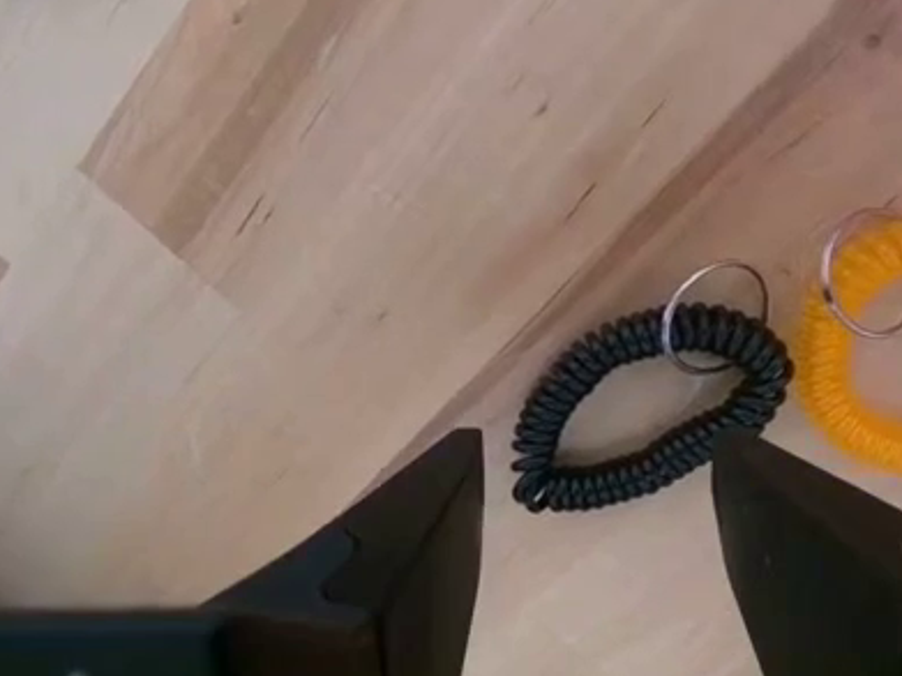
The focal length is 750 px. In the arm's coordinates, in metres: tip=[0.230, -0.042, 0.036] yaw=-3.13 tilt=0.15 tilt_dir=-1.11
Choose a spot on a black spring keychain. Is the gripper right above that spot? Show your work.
Black spring keychain: at (644, 407)
Where the gripper would land: (599, 382)
Offset right in the picture ≈ 0.010 m
Offset up in the picture ≈ -0.008 m
Picture right, in the arm's axes = (cos(yaw), sin(yaw)) = (cos(-3.13), sin(-3.13)) = (-1.000, -0.012)
Picture up, in the arm's axes = (-sin(yaw), cos(yaw)) = (0.012, -1.000)
Move = offset right * picture right + offset up * picture up = 0.010 * (-1.000, -0.012) + (-0.008) * (0.012, -1.000) = (-0.010, 0.008) m
Target = tip + move = (0.230, -0.042) + (-0.010, 0.008) = (0.220, -0.034) m
Distance to move = sqrt((-0.010)^2 + 0.008^2) = 0.013 m
Lined up (within 0.02 m)? 0.013 < 0.02, so yes
